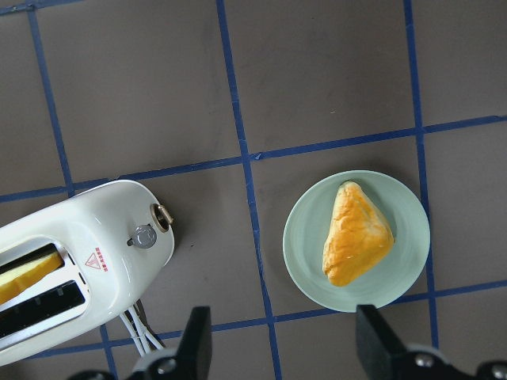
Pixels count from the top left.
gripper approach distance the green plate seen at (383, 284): 35.7 cm
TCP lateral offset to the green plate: right 17.0 cm
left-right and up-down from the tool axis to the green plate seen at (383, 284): right 17.0 cm, down 11.1 cm
